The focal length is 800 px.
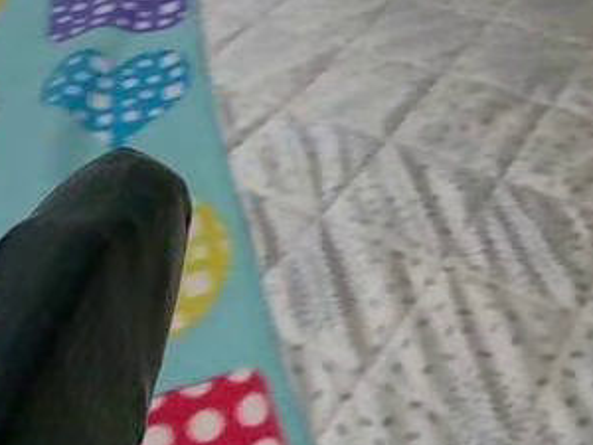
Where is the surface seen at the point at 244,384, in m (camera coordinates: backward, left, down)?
(-0.489, 0.030, 0.096)

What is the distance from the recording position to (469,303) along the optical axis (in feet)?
1.709

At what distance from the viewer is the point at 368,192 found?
0.596m

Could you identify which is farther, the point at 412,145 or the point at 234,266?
the point at 412,145

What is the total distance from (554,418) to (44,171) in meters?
0.406

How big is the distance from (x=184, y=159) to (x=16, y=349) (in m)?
0.568

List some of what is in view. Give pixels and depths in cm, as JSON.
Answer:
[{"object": "quilted mattress", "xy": [544, 32], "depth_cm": 71.6}]

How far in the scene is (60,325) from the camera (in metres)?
0.068

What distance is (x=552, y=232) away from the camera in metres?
0.555

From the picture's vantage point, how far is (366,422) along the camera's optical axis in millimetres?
473

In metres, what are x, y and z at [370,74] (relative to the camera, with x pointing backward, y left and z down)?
(-0.691, -0.065, -0.129)

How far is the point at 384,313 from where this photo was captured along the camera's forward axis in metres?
0.523

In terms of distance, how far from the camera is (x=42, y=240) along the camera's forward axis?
76 millimetres

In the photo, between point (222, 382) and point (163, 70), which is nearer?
point (222, 382)

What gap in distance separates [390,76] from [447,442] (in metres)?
0.341

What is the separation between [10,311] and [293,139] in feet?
1.903

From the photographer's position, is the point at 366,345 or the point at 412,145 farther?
the point at 412,145

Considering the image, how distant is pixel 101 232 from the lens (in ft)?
0.256
